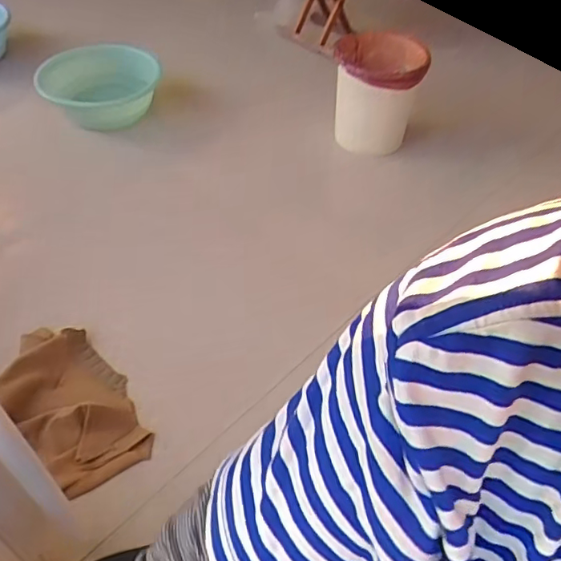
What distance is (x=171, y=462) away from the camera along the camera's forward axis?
103.1 centimetres

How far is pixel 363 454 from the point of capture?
0.840 ft

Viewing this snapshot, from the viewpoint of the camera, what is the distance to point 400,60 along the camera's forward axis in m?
1.54

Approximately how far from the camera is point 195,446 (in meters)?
1.06

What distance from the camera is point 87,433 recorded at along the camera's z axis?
1051 millimetres

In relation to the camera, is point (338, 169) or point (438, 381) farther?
point (338, 169)

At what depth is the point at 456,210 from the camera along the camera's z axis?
6.253 ft

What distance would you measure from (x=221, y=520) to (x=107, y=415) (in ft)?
2.73

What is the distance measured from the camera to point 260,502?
29.7 cm

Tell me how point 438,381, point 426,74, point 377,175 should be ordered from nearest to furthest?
point 438,381
point 426,74
point 377,175

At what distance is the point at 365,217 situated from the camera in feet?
5.95

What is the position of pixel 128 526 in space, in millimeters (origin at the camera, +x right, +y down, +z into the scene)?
(-257, 417, 951)

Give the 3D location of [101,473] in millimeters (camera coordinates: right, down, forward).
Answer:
(-317, 341, 993)

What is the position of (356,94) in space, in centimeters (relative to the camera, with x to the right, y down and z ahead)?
(20.9, -51.4, 155.0)

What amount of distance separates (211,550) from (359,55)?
1486 millimetres

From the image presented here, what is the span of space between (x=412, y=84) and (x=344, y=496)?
1.46 metres

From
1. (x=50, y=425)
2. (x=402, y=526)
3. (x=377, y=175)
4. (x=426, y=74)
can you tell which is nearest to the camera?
(x=402, y=526)

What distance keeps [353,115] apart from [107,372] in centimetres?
97.7

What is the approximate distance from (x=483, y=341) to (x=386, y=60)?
58.61 inches

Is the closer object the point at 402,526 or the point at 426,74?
the point at 402,526

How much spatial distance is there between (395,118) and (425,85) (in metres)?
0.12

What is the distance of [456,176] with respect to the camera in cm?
183.6
